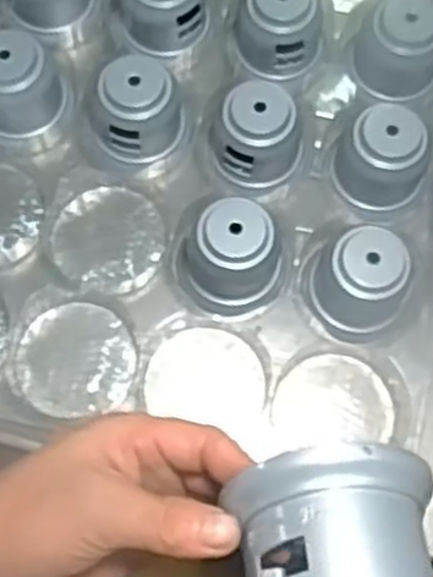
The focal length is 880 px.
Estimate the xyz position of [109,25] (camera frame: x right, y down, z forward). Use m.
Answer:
(-0.101, -0.249, 0.824)

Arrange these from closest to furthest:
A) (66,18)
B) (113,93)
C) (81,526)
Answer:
(81,526), (113,93), (66,18)

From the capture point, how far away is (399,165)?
709 mm

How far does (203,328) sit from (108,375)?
0.287 ft

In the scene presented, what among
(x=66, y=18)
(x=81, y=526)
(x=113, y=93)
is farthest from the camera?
(x=66, y=18)

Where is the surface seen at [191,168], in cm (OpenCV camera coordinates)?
(-2.2, -10.6, 77.3)

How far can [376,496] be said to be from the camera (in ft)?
1.187

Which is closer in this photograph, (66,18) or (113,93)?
(113,93)

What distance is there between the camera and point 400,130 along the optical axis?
27.53 inches

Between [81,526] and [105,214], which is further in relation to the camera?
[105,214]

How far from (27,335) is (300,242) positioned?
0.787 feet

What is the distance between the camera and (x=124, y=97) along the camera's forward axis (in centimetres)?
71.0

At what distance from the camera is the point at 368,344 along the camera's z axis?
2.398ft

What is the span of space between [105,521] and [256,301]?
1.330ft

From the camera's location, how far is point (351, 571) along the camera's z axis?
341mm

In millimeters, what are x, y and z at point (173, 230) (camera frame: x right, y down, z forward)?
(-37, -50, 750)

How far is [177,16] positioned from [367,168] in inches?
8.30

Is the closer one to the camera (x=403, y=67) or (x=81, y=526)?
(x=81, y=526)

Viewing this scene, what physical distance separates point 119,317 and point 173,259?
66 millimetres

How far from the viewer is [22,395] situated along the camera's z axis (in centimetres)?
71.0

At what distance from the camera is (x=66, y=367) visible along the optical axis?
72.8 centimetres

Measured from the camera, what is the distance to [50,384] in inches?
28.33

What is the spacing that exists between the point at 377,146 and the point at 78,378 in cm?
30.8
